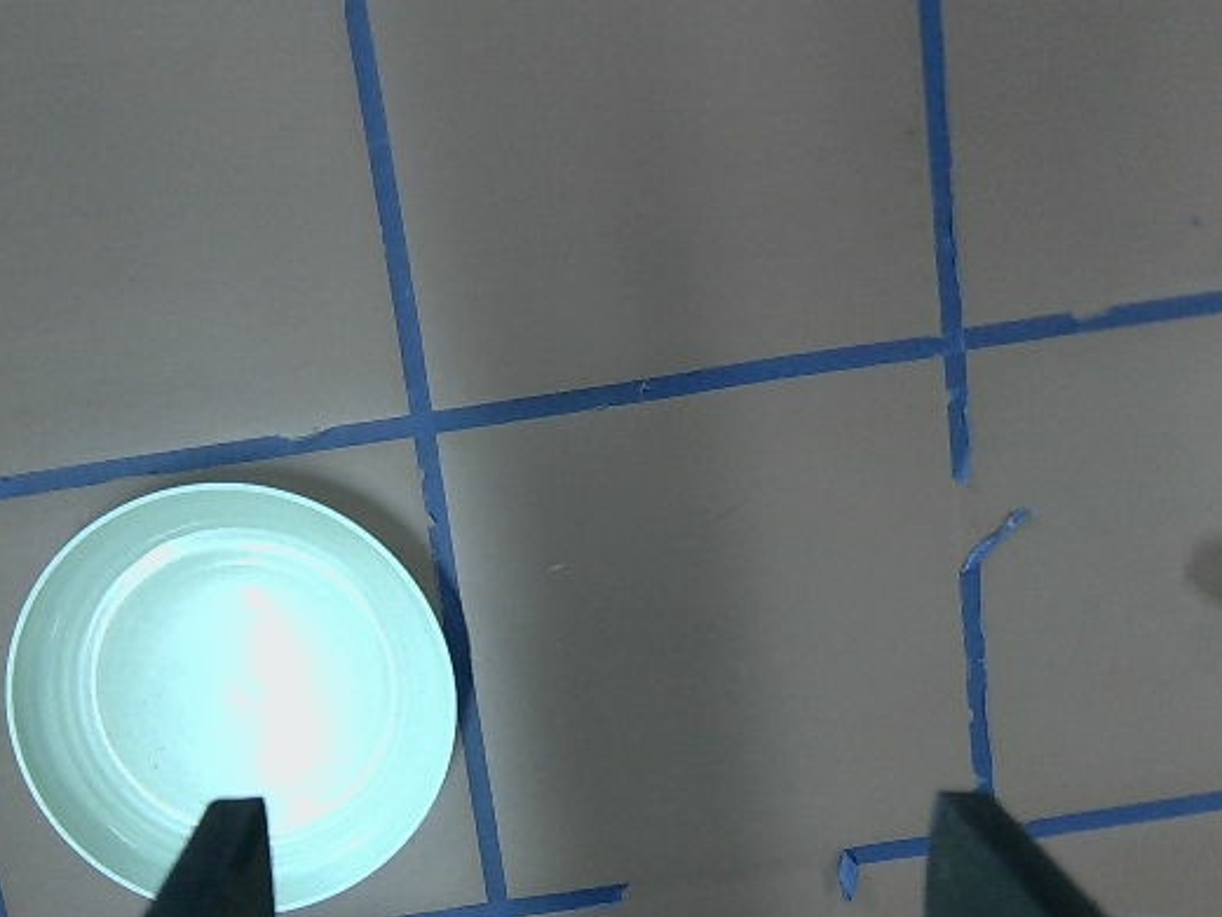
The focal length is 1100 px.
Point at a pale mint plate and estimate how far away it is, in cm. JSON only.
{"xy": [221, 643], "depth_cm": 49.7}
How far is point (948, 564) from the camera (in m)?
0.51
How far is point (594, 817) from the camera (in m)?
0.52
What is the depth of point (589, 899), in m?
0.53
